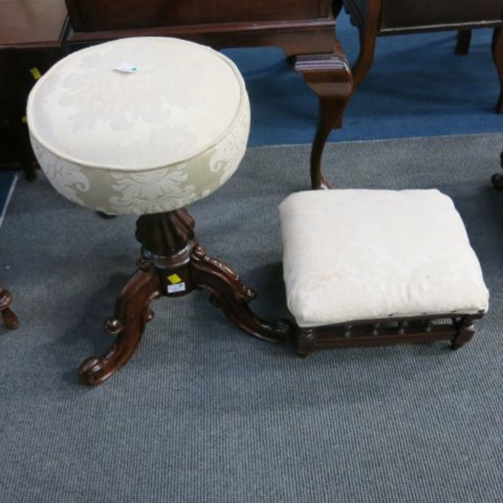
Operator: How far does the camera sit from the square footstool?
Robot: approximately 1.52 m
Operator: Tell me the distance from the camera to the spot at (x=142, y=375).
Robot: approximately 1.66 m
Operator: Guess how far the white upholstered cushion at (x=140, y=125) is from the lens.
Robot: approximately 1.29 m
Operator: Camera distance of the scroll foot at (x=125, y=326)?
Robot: approximately 1.62 m
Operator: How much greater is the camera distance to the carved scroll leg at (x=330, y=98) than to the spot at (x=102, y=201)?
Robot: approximately 0.45 m
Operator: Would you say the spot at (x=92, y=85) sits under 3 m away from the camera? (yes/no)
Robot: yes
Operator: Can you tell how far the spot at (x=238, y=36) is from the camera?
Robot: approximately 1.59 m
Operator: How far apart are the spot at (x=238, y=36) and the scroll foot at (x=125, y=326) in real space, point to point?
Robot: approximately 0.60 m
